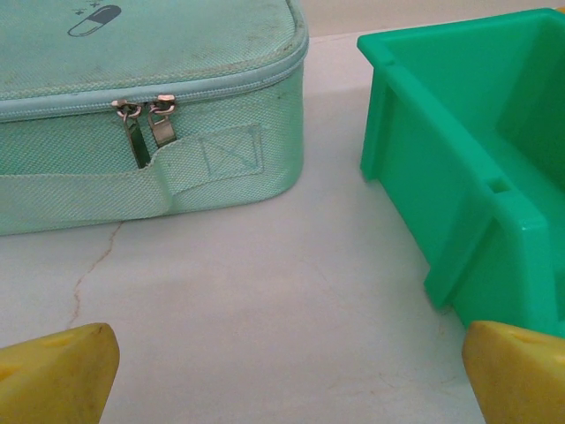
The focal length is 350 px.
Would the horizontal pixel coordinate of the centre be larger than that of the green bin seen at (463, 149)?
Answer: No
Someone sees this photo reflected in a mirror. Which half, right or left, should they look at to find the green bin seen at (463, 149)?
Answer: Left
